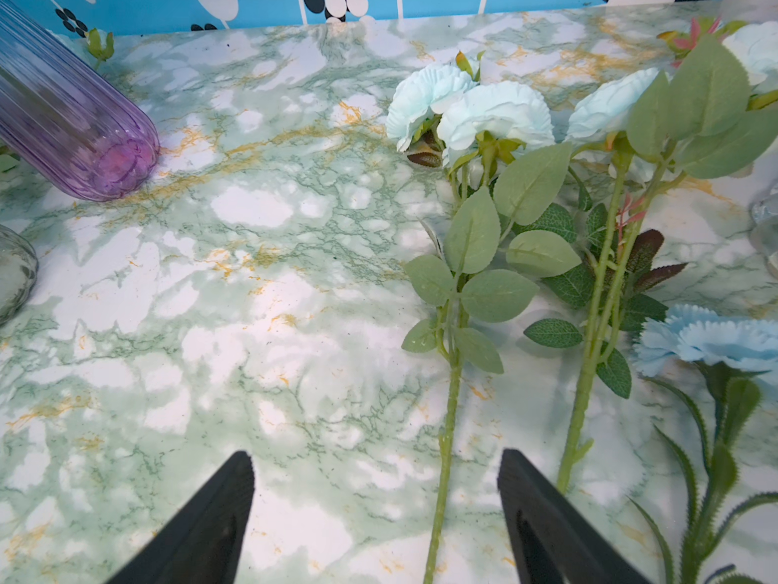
Q: Moving sideways at a steady speed, the blue bloom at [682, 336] would exit the picture quickest by heading which way, right or left?
A: right
Q: From the camera's view, if a tape measure were pulled out from the blue bloom to reach the gripper, which way would it extend, left or right?
A: left
